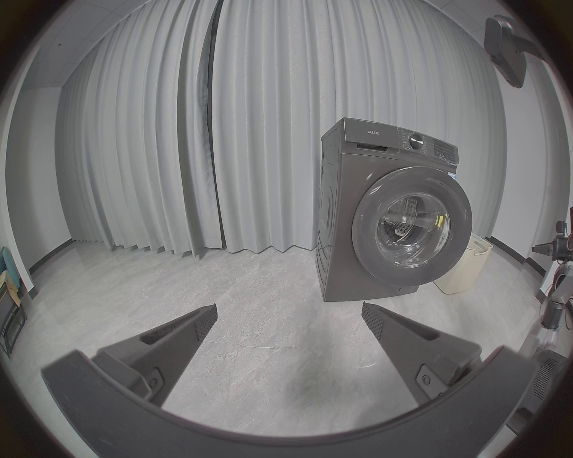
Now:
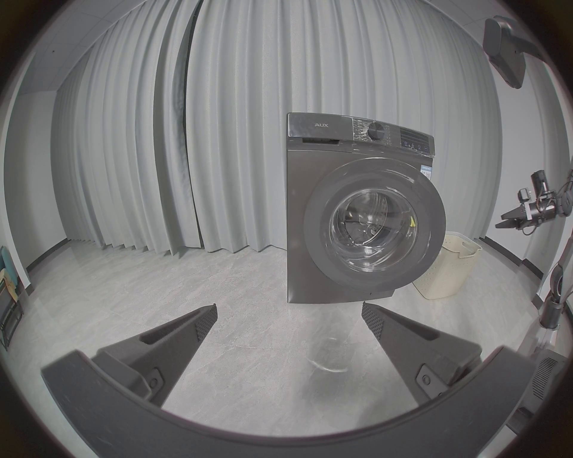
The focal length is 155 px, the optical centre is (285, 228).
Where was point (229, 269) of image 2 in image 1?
[256, 270]
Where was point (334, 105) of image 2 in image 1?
[360, 110]
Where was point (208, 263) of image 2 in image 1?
[232, 264]
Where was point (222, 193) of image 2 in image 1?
[249, 192]
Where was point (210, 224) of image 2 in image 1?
[234, 224]
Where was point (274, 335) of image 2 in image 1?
[317, 334]
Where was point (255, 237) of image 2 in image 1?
[280, 238]
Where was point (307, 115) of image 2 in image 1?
[360, 122]
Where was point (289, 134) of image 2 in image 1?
[345, 139]
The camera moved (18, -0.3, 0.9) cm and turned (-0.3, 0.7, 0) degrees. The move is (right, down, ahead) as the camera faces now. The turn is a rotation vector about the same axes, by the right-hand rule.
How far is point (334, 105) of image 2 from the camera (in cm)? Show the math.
Same point in image 1: (360, 110)
Lens distortion: too large to triangulate
Depth ≈ 81.9 cm
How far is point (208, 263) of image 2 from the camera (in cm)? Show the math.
Same point in image 1: (232, 264)
Lens distortion: too large to triangulate
Depth ≈ 107.8 cm
